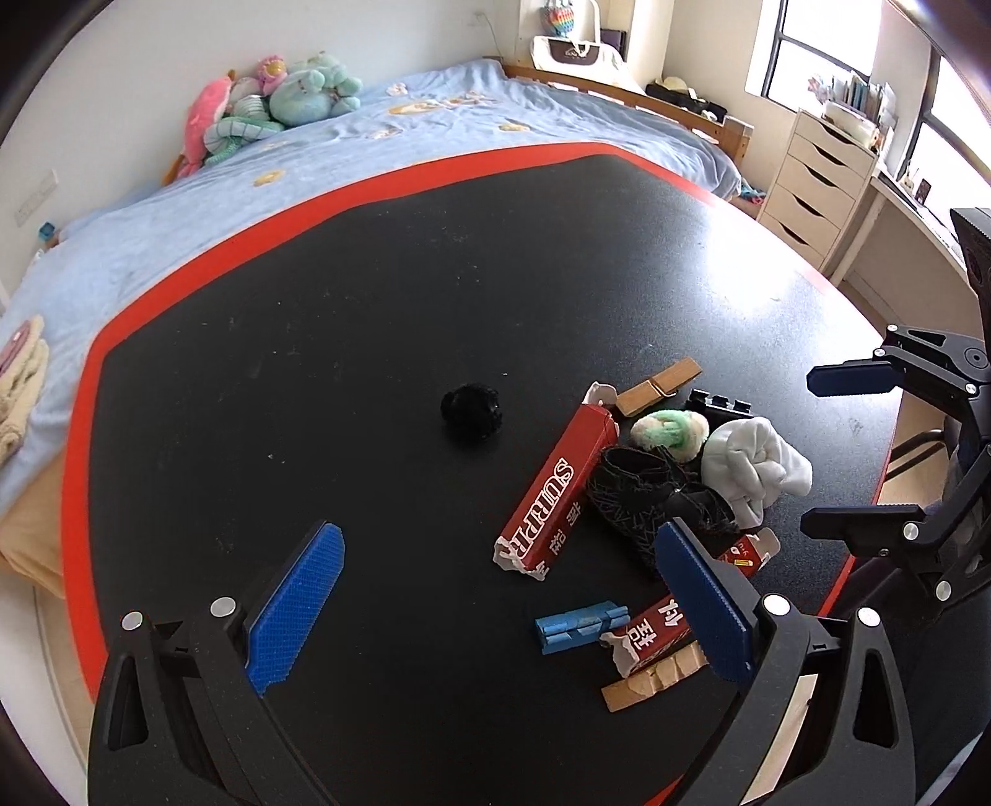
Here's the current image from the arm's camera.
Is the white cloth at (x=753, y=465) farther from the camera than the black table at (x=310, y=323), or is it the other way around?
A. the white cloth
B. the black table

B

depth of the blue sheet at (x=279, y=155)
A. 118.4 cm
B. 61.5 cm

B

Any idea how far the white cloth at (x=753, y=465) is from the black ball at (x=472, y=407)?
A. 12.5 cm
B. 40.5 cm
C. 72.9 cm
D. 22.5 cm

A

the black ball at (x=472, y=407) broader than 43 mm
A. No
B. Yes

A

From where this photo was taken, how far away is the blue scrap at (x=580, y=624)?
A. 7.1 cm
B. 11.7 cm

B

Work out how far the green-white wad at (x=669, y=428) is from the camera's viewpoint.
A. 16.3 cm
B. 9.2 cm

A

